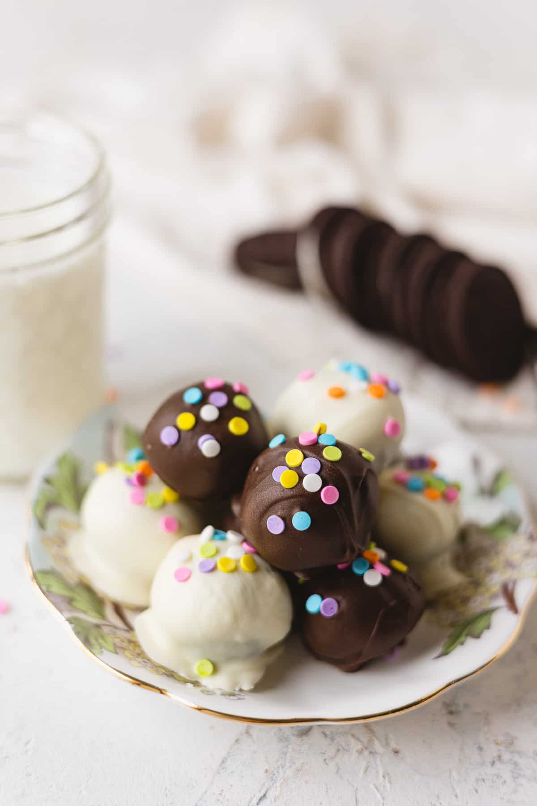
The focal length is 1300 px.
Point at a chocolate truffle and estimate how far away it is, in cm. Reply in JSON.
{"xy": [310, 500], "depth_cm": 31.5}
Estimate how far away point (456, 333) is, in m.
0.455
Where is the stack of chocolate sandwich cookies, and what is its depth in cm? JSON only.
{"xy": [402, 289], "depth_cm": 46.9}
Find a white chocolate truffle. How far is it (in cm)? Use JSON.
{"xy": [215, 613], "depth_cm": 31.6}
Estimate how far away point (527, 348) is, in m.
0.478
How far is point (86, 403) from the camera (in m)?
0.424
